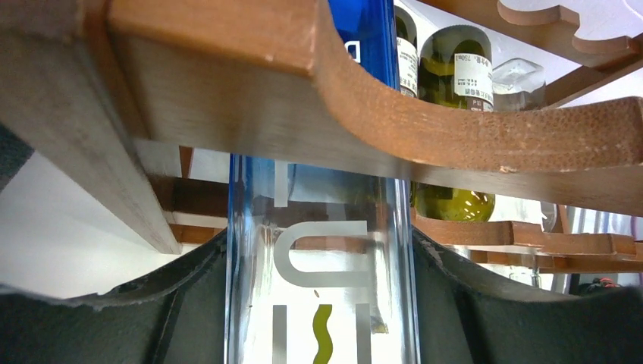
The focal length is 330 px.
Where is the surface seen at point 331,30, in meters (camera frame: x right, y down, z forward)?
(0.001, -0.023, 0.049)

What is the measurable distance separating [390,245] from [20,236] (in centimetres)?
26.9

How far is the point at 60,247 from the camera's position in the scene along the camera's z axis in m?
0.236

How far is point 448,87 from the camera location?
322 mm

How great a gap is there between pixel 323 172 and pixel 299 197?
0.011 metres

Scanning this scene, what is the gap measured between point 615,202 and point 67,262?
0.311m

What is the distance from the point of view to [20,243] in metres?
0.228

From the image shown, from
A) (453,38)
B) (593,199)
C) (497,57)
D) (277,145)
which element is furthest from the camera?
(497,57)

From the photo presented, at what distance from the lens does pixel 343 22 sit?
117 mm

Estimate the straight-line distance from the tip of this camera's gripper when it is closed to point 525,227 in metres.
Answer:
0.132

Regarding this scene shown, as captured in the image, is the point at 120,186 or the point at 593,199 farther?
the point at 593,199

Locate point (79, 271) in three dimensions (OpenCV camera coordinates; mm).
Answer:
(-180, 64, 236)

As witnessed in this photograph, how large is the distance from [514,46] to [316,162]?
13.83 inches

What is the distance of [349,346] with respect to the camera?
94 mm

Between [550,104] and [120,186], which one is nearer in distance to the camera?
[120,186]

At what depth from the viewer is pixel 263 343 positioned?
0.092 meters

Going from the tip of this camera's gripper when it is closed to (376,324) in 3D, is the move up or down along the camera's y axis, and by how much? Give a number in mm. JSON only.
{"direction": "down", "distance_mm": 23}

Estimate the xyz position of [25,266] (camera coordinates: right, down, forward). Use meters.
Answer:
(-0.210, 0.058, 0.226)

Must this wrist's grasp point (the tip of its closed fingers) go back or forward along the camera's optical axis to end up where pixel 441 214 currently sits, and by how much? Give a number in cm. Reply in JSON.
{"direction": "forward", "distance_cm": 15.0}

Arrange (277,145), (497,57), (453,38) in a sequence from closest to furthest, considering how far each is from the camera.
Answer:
(277,145) → (453,38) → (497,57)

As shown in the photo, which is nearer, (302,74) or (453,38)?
(302,74)

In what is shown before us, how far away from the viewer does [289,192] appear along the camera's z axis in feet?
0.335

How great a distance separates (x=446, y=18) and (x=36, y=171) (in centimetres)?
37.5

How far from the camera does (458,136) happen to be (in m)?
0.075

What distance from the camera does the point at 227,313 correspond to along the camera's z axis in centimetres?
9.6

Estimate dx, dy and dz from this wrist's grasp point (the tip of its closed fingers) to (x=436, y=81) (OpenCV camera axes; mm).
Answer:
(115, -123, 187)

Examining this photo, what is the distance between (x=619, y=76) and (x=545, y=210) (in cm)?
16.2
